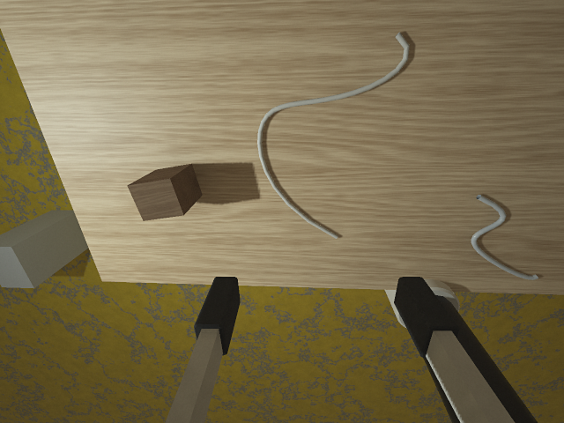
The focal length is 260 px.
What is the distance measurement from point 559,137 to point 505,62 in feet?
0.366

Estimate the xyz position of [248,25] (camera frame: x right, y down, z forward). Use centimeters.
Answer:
(-3.4, -18.7, 25.8)

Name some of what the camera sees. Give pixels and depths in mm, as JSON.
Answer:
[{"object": "block", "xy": [166, 192], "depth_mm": 275}]

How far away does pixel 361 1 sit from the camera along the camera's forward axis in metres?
0.244

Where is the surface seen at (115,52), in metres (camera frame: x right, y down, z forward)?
(-0.180, -0.171, 0.275)

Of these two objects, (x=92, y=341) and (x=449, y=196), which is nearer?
(x=449, y=196)

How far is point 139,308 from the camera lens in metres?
1.565

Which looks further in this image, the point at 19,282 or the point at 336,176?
the point at 19,282

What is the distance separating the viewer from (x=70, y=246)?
123.9 cm

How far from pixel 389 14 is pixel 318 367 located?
1.903 meters

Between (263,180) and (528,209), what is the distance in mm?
337

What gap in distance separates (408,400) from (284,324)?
1.112 meters

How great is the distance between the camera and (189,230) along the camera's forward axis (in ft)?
1.202

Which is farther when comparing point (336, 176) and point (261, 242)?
point (261, 242)

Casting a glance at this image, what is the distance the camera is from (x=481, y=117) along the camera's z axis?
11.07 inches

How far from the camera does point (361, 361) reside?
165.0 cm

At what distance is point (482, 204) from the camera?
32.4 cm

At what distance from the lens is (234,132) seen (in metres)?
0.304
